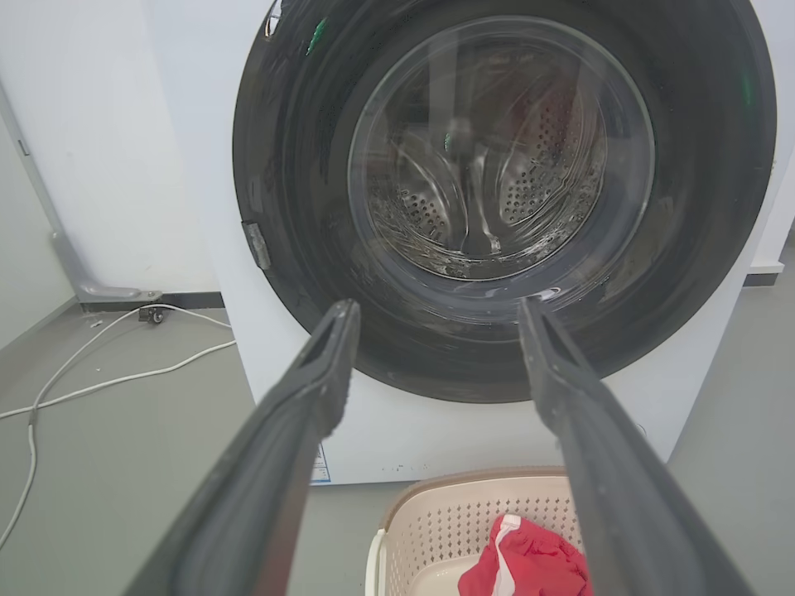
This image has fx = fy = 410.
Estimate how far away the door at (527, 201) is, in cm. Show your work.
Real size ≈ 49.1 cm
Opposite edges: (238, 201), (762, 201)
Size in the image = 762 − 238 = 524 px
Distance from the camera = focal length × real size ÷ size in the image = 410 × 49.1 ÷ 524 = 38.4 cm
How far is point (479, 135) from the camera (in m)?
0.423
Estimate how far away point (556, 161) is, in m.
0.443
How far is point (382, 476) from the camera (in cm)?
61.8
